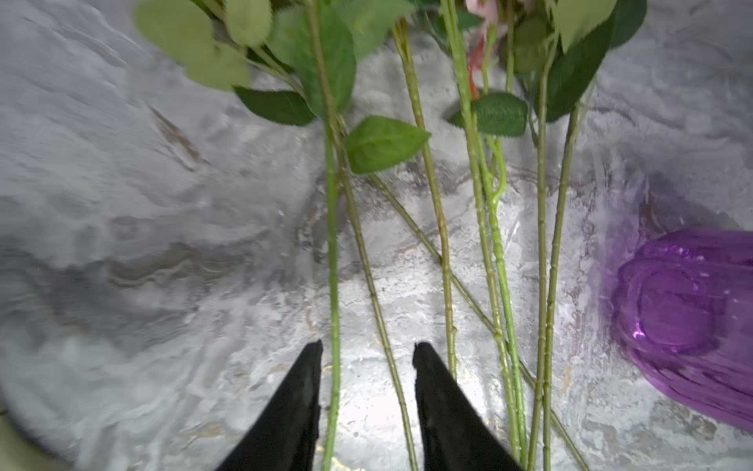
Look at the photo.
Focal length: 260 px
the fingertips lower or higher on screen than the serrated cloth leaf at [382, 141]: lower
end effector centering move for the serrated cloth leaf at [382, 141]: right 1 cm, up 6 cm
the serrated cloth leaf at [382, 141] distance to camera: 14 cm
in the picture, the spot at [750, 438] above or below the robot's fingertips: below
